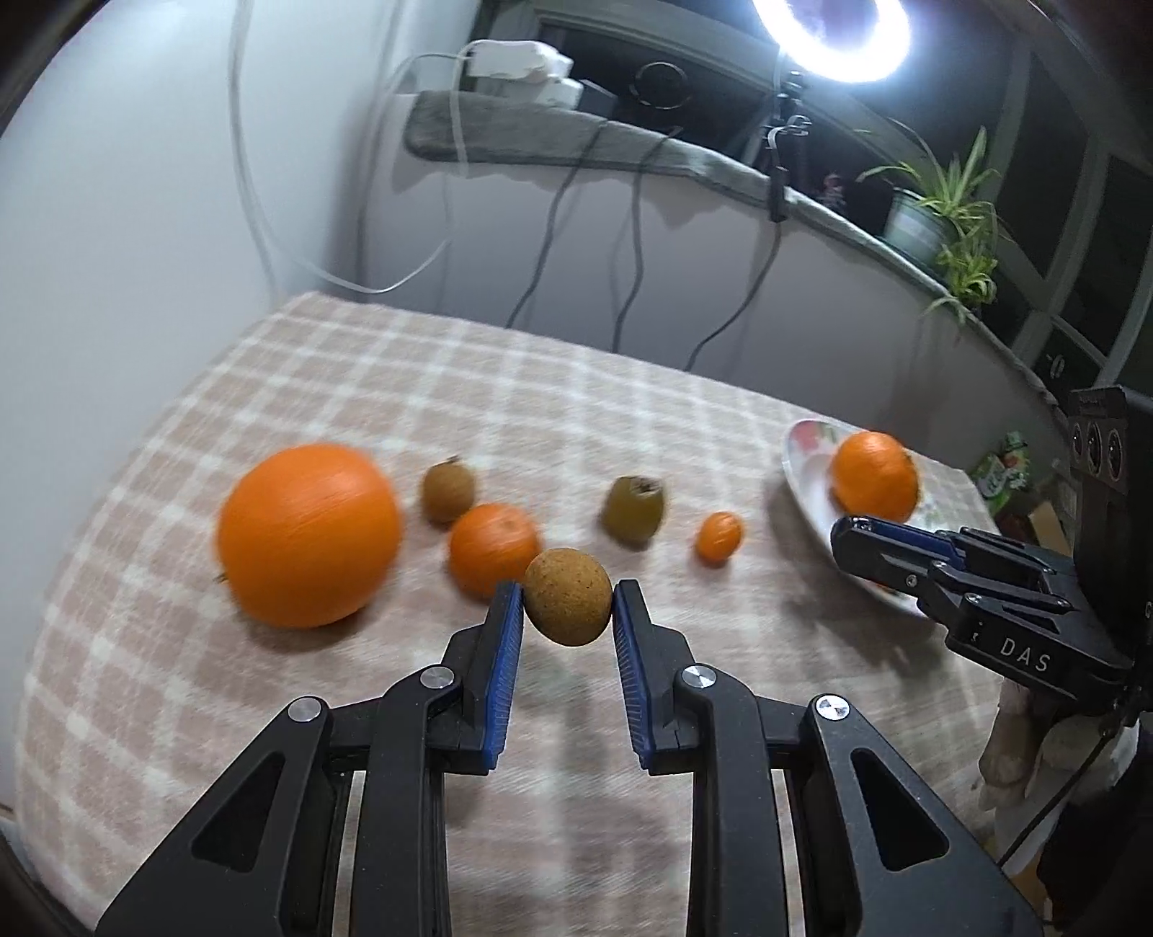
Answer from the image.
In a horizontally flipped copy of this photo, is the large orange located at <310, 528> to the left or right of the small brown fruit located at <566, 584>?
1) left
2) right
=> 2
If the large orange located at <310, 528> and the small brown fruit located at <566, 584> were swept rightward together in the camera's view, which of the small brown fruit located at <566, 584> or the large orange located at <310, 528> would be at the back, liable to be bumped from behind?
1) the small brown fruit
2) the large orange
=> 2
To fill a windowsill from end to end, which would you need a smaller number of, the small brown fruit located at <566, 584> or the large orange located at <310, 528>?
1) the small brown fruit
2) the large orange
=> 2
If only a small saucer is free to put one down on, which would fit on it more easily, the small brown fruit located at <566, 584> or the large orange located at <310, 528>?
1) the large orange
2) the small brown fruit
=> 2
